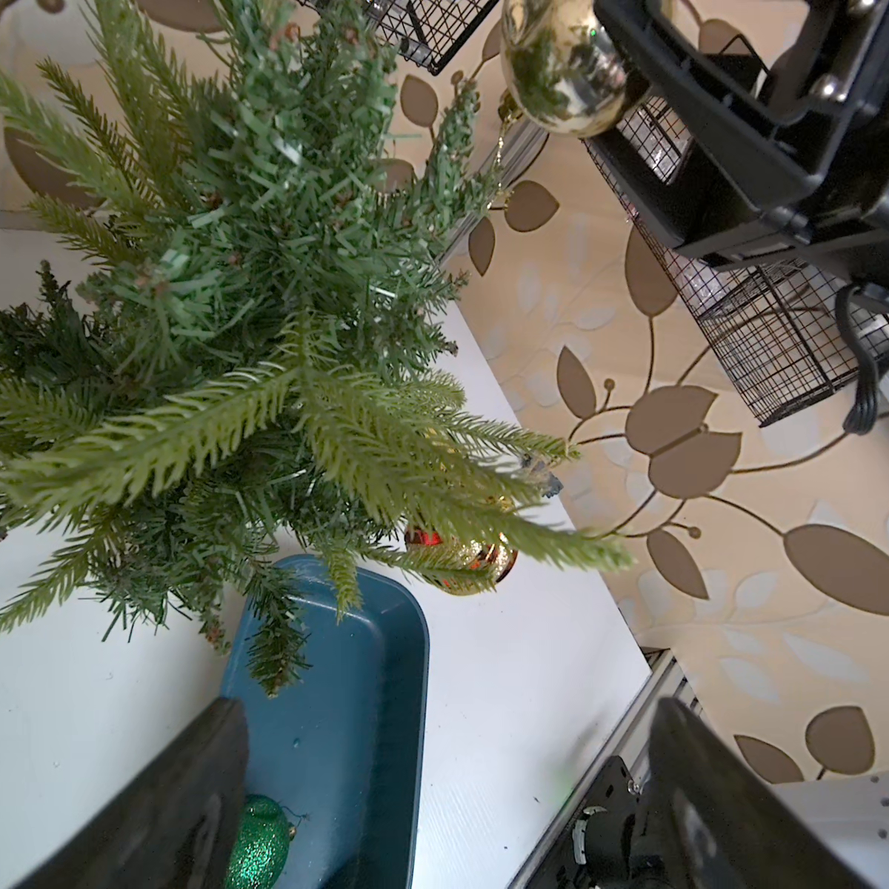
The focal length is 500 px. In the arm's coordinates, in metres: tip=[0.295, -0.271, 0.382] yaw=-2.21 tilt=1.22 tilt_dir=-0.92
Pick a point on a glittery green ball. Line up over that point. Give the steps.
Glittery green ball: pixel (266, 831)
Spot straight below the gripper: (123, 813)
Offset right in the image ~ 0.079 m
Offset up in the image ~ -0.009 m
Image right, in the arm's axes = (cos(yaw), sin(yaw)) = (cos(-2.21), sin(-2.21)) = (-0.597, -0.803)
Image up, in the arm's axes = (-sin(yaw), cos(yaw)) = (0.803, -0.597)
Move = offset right * image right + offset up * image up = 0.079 * (-0.597, -0.803) + (-0.009) * (0.803, -0.597) = (-0.054, -0.058) m
Goal = tip + move = (0.295, -0.271) + (-0.054, -0.058) = (0.241, -0.329) m
Length of the move = sqrt((-0.054)**2 + (-0.058)**2) = 0.079 m
Lined up before the move (within 0.02 m)? 0.079 >= 0.02, so no
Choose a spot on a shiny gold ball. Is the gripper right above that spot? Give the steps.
Shiny gold ball: pixel (577, 87)
Spot straight below the gripper: (123, 813)
Offset right in the image ~ 0.012 m
Offset up in the image ~ 0.181 m
Image right, in the arm's axes = (cos(yaw), sin(yaw)) = (cos(-2.21), sin(-2.21)) = (-0.597, -0.803)
Image up, in the arm's axes = (-sin(yaw), cos(yaw)) = (0.803, -0.597)
Move = offset right * image right + offset up * image up = 0.012 * (-0.597, -0.803) + 0.181 * (0.803, -0.597) = (0.138, -0.118) m
Goal = tip + move = (0.295, -0.271) + (0.138, -0.118) = (0.433, -0.389) m
Length of the move = sqrt(0.138**2 + (-0.118)**2) = 0.182 m
Lined up (within 0.02 m)? 0.182 >= 0.02, so no
